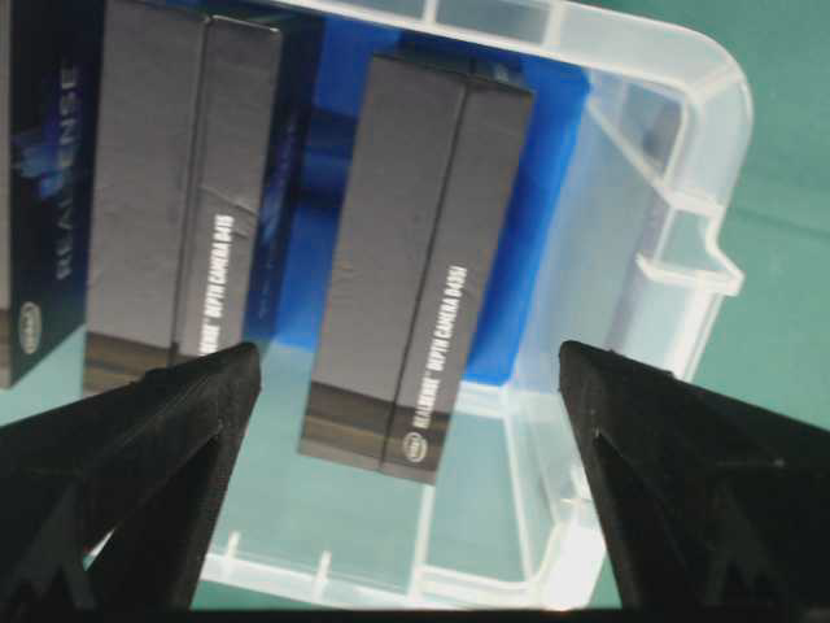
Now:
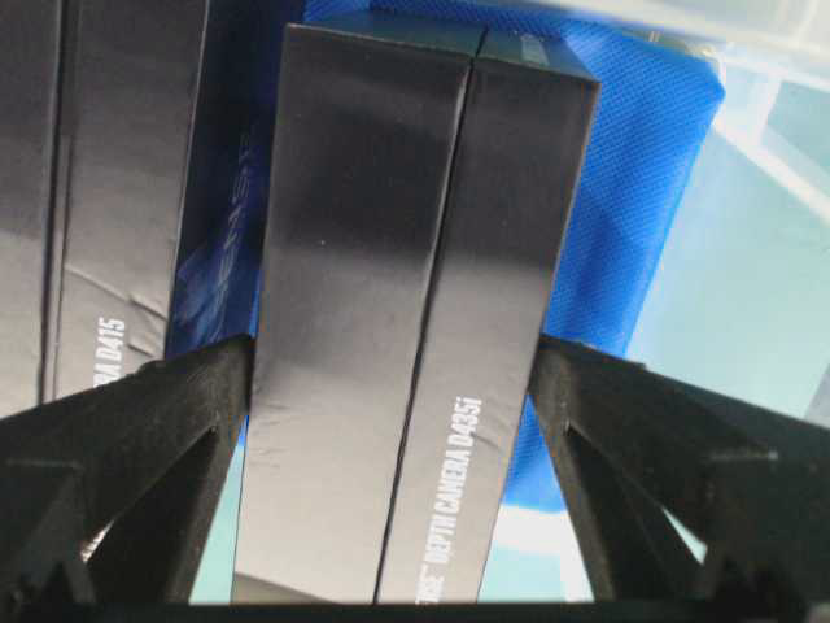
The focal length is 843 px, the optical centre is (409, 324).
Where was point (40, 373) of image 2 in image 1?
[181, 250]
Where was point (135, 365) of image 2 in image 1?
[236, 244]
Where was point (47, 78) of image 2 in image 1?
[195, 80]
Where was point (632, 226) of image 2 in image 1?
[539, 175]
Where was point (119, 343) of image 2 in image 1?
[229, 230]
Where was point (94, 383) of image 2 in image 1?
[212, 256]
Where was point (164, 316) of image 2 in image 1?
[255, 214]
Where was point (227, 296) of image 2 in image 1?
[279, 222]
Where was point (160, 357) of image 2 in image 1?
[251, 239]
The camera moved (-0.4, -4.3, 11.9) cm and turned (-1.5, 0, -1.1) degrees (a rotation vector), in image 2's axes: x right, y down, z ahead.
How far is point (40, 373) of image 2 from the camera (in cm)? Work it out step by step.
Same point in image 1: (181, 250)
Lens distortion: small
Without the rotation = (181, 250) rotated by (1.5, 0, 1.1) degrees = (182, 223)
Shift in y = 223 − 373 = -150 px
Pixels from centre = 223 − 324 = -101 px
Depth = (focal length × move down − pixels from centre × move ahead) / shift = (843 × (-4.3) − (-101) × 11.9) / (-150) = (-3624.9 − (-1201.9)) / (-150) = -2423 / (-150) = 16.2 cm
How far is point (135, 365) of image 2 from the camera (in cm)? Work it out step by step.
Same point in image 1: (236, 244)
Lens distortion: small
Without the rotation = (236, 244) rotated by (1.5, 0, 1.1) degrees = (237, 218)
Shift in y = 218 − 365 = -147 px
Pixels from centre = 218 − 324 = -106 px
Depth = (focal length × move down − pixels from centre × move ahead) / shift = (843 × (-4.3) − (-106) × 11.9) / (-147) = (-3624.9 − (-1261.4)) / (-147) = -2363.5 / (-147) = 16.1 cm
